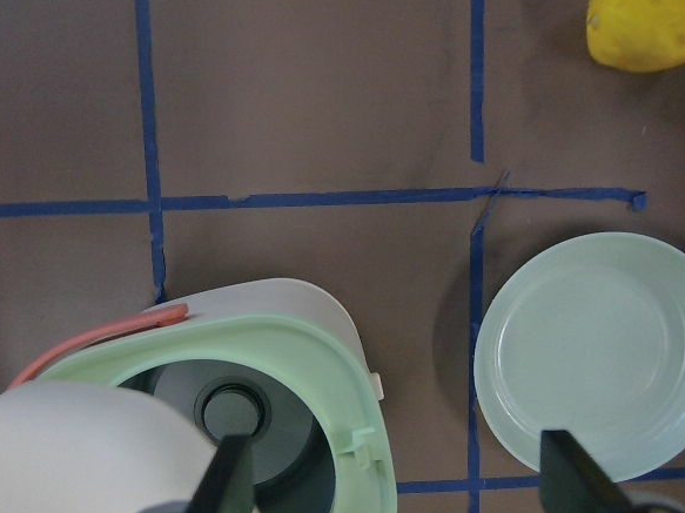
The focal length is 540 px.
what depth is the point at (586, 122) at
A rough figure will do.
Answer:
Roughly 0.41 meters.
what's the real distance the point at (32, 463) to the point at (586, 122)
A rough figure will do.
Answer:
Roughly 0.41 meters.
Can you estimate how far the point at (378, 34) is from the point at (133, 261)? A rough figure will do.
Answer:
Roughly 0.25 meters.
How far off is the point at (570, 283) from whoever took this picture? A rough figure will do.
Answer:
Roughly 0.42 meters.
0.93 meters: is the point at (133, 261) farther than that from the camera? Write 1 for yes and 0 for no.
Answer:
0
